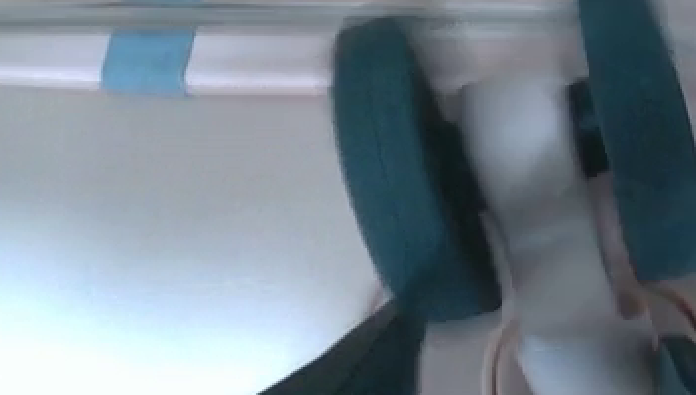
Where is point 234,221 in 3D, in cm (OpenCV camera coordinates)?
(-2.6, 0.6, 21.6)

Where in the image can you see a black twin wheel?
(409, 165)

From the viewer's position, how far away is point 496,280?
0.511 feet

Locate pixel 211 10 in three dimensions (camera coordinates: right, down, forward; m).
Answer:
(-0.036, -0.052, 0.256)

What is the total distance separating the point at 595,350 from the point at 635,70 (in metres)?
0.050

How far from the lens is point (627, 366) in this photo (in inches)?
5.69

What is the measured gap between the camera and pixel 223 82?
0.236 m

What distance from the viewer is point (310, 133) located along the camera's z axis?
21.8cm

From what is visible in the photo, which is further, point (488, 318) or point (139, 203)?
point (139, 203)

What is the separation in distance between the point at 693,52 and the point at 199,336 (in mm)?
129

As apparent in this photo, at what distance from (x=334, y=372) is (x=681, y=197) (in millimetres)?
66

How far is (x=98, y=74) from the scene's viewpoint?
10.33 inches

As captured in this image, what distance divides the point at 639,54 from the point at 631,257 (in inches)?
1.44

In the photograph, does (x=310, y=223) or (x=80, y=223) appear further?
(x=80, y=223)

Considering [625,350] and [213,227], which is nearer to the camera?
[625,350]

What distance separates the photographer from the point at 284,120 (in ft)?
0.736

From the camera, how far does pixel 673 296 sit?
15.0 cm

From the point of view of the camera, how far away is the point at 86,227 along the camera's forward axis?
9.35 inches
